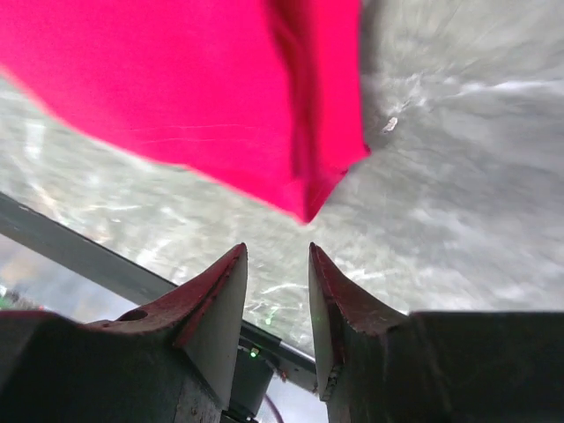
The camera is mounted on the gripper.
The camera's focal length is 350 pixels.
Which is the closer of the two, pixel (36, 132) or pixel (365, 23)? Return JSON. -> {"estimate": "pixel (365, 23)"}
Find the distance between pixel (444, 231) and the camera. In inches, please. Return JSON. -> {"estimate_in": 6.9}
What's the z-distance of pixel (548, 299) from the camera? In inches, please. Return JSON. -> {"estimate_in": 7.1}
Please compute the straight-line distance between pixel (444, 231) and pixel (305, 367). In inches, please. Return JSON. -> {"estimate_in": 10.4}
